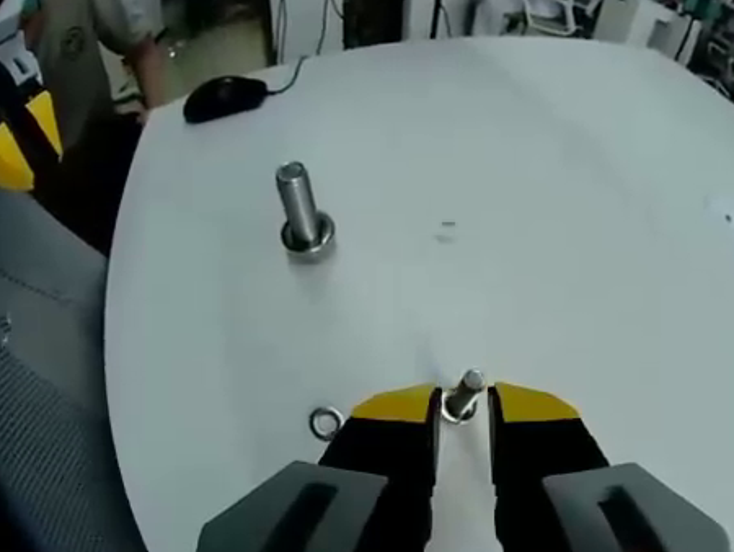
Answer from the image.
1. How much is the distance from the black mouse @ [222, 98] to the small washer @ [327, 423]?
35.7 cm.
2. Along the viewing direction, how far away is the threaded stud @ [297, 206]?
19.8 cm.
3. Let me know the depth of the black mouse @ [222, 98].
34.3 cm.
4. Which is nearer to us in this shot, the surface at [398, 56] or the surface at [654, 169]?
The surface at [654, 169].
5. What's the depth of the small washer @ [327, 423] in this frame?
17.6 cm.
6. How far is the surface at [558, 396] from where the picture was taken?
16.7 cm.
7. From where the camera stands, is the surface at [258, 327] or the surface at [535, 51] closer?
The surface at [258, 327].
